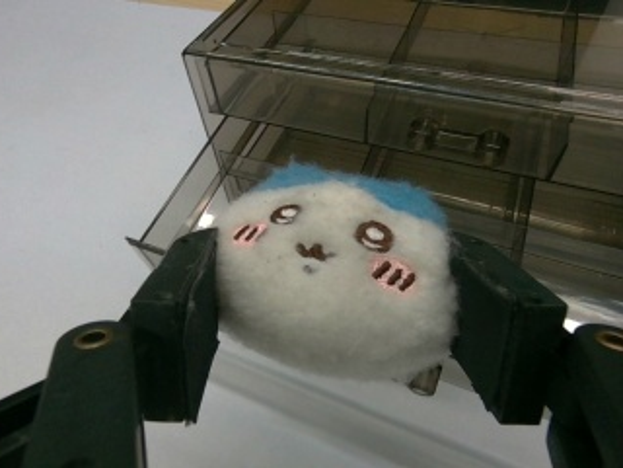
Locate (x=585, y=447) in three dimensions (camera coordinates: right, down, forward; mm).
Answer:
(42, 33, 66)

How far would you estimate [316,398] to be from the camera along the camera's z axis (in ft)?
0.621

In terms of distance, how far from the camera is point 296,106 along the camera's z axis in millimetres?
179

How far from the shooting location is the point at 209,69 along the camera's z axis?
0.179 metres

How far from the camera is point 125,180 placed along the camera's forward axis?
0.922 feet

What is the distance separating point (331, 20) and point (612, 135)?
0.525 feet

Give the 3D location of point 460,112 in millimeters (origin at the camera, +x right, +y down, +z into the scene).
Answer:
(53, -43, 154)

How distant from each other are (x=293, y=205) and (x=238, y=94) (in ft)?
0.358

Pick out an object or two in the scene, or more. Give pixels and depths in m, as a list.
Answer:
- white plush toy (335, 279): 0.086 m

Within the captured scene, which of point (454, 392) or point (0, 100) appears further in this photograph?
point (0, 100)

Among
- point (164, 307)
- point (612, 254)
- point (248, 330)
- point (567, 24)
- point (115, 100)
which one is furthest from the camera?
point (115, 100)

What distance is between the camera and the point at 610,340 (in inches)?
2.73

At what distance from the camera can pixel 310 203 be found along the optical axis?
95 millimetres

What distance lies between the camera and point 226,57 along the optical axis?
173 millimetres

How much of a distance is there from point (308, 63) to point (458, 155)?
0.067 m

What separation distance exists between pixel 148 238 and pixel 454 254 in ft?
0.424

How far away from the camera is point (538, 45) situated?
20.5 centimetres

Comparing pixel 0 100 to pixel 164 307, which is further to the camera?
pixel 0 100
